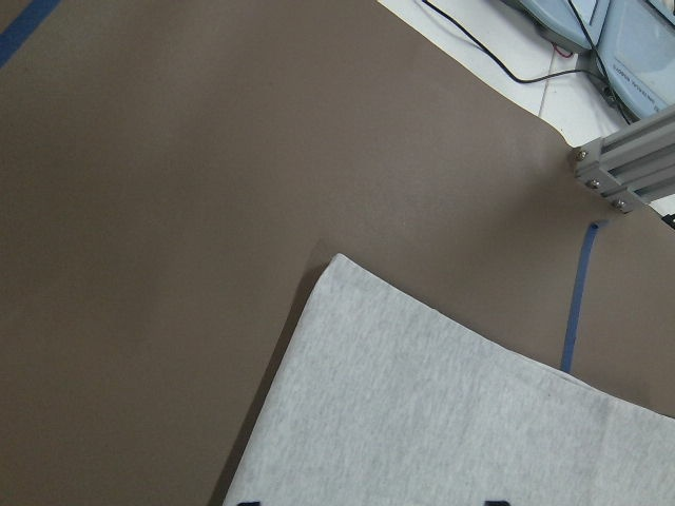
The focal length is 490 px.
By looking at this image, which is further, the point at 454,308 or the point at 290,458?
the point at 454,308

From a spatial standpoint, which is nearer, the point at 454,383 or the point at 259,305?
the point at 259,305

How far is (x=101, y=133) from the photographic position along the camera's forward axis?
25.5 centimetres

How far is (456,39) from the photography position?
553mm

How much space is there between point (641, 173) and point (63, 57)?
0.403 meters

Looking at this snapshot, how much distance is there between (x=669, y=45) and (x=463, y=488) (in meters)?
0.728

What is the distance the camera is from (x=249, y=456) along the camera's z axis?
245 millimetres

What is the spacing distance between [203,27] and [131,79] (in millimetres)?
59

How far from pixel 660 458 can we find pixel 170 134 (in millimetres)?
421

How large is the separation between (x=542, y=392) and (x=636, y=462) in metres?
0.103

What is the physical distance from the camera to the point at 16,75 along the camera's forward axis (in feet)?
0.798

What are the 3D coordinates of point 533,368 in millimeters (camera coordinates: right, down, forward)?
(135, 78, 340)

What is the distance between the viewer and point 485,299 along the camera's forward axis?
34.1cm

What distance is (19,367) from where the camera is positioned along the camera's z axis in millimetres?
215

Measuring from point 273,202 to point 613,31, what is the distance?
59.5cm

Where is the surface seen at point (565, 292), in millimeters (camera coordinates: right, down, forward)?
(175, 28, 378)

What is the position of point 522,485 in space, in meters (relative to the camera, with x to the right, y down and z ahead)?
(0.119, 0.148, 0.315)

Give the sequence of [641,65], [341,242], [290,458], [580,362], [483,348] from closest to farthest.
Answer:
[290,458] → [341,242] → [483,348] → [580,362] → [641,65]

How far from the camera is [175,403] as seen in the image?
239 millimetres

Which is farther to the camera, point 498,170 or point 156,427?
point 498,170

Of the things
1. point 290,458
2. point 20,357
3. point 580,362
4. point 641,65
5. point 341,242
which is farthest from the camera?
point 641,65

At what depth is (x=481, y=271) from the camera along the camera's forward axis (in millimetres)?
346

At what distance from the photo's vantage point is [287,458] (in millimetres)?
253
